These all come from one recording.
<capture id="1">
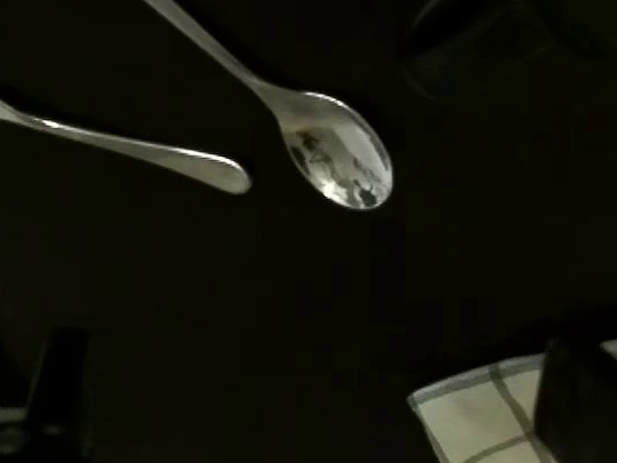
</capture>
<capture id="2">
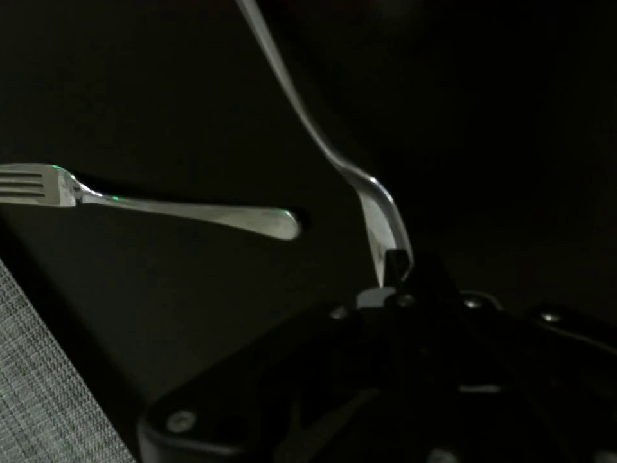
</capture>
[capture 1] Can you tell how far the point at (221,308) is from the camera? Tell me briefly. Maybe 0.394 m.
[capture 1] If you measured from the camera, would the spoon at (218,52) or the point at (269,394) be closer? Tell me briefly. The spoon at (218,52) is closer to the camera.
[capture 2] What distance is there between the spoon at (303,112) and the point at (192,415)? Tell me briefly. I get 0.139 m.
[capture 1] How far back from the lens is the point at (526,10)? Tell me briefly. About 0.231 m.
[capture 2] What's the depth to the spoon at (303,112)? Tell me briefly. The depth is 0.196 m.
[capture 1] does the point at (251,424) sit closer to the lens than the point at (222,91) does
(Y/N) N
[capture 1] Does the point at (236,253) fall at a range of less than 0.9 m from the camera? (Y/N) Y
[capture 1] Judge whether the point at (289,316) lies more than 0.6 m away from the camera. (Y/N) N
